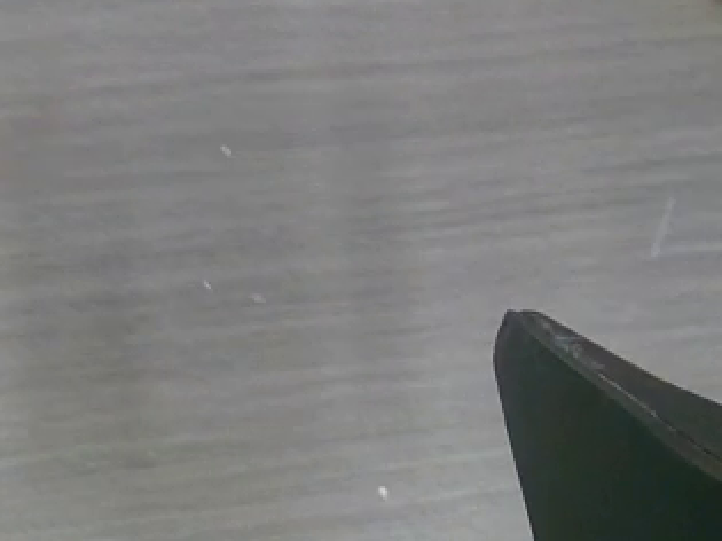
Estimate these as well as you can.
The camera depth at the point at (216,312) is 14.1 inches.
The z-distance from the camera to the point at (179,12) is 14.7 inches.
A string stretched from the point at (427,118) to the point at (278,283) would measure 3.8 inches.
In camera coordinates, the point at (292,317) has a depth of 14.4 inches.
The photo places the point at (427,118) at a depth of 15.3 inches.
